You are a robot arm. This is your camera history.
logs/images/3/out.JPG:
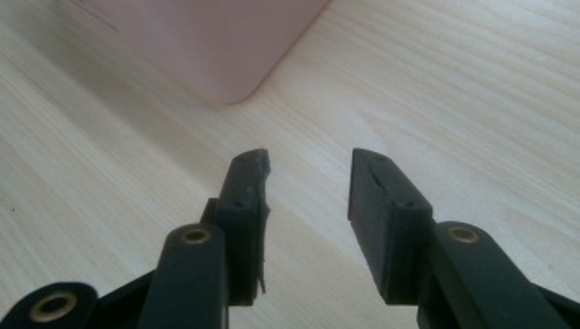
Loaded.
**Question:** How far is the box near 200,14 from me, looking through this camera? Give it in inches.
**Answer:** around 5.7in

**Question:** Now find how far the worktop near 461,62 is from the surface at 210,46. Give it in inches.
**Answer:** around 5.5in

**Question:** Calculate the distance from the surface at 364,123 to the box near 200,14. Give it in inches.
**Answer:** around 4.1in

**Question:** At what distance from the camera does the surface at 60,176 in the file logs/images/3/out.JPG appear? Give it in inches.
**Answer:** around 8.6in

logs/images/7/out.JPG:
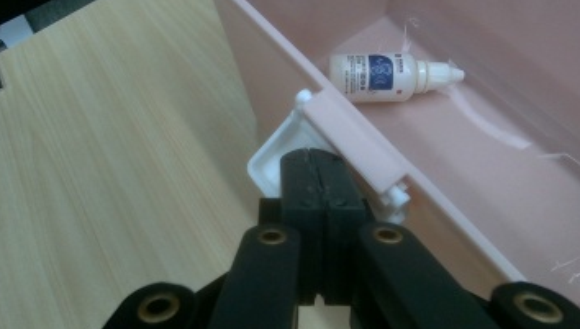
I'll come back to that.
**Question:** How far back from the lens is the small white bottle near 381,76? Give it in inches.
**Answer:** around 8.3in

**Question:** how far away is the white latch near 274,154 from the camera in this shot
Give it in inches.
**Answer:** around 3.8in

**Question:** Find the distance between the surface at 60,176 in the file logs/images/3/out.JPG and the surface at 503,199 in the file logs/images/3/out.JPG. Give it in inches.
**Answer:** around 10.0in

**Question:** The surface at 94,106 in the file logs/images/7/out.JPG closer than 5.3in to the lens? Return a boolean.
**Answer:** false

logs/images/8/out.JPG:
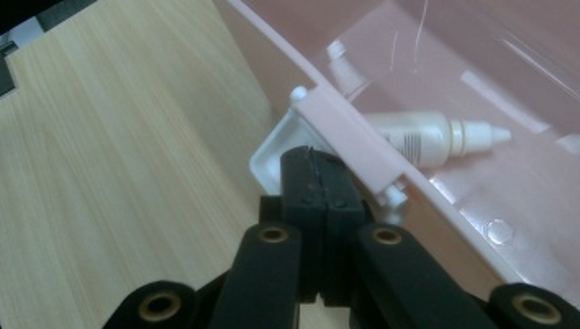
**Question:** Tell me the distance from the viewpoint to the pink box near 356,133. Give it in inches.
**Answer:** around 3.2in

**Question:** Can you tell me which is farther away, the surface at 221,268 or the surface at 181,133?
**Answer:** the surface at 181,133

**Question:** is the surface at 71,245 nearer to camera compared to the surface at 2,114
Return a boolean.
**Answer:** true

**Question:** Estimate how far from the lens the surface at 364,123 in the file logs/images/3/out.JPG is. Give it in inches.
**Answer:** around 7.9in

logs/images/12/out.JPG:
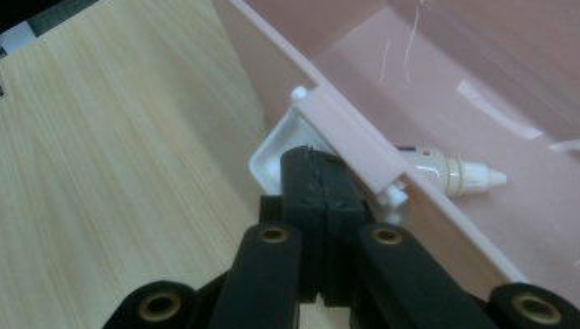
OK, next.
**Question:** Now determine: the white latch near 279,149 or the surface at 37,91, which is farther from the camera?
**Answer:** the surface at 37,91

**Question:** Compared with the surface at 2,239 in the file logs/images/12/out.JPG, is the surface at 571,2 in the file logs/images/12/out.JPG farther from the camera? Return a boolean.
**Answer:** false

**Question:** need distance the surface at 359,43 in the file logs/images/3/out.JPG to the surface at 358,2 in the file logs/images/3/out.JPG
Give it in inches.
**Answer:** around 1.2in

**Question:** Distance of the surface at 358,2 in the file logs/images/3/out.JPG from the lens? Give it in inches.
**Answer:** around 8.9in

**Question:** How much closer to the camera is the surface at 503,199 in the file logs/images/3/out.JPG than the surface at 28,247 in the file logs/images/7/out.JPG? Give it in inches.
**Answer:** 1.6in

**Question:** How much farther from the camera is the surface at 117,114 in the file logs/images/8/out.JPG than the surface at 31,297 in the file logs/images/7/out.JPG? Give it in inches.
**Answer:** 1.7in

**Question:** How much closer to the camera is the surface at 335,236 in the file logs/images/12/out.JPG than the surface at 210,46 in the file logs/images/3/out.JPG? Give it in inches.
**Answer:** 3.5in

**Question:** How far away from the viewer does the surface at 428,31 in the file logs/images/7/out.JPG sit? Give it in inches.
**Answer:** around 10.0in

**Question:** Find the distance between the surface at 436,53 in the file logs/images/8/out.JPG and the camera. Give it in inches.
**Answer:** around 9.3in

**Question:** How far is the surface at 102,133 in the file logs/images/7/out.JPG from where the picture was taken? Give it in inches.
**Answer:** around 9.7in

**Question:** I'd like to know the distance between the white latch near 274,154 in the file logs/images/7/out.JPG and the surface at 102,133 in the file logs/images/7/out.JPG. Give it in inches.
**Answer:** around 7.8in

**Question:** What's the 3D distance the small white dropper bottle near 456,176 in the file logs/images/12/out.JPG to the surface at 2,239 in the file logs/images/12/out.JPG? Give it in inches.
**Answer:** around 11.1in

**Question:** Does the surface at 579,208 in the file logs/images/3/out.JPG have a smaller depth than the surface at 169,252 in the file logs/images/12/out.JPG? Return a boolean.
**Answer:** true

